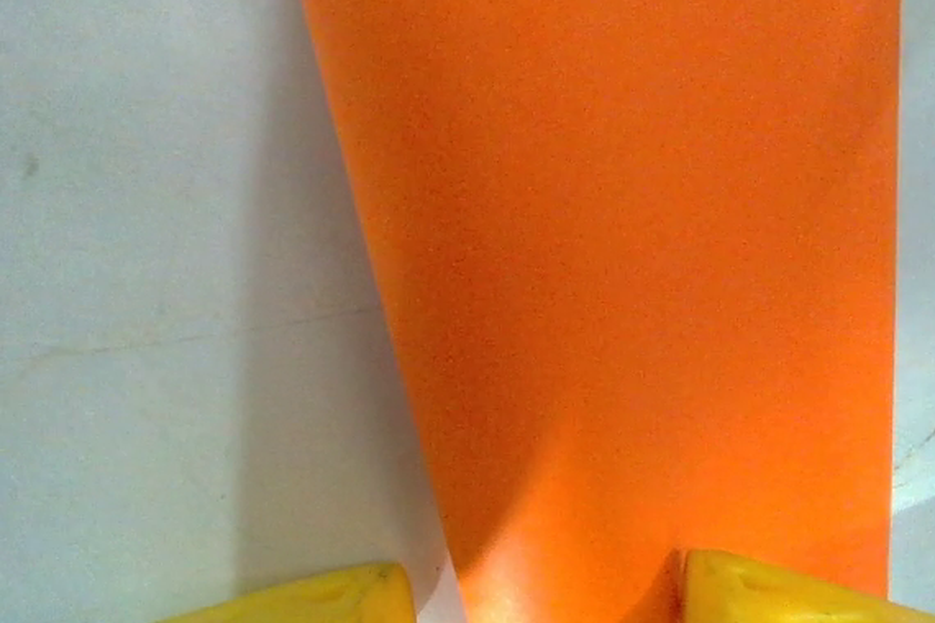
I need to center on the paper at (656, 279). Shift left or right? right
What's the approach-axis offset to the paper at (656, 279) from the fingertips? 2.0 cm
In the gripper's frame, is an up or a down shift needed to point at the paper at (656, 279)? up
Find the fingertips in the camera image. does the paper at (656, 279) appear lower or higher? higher
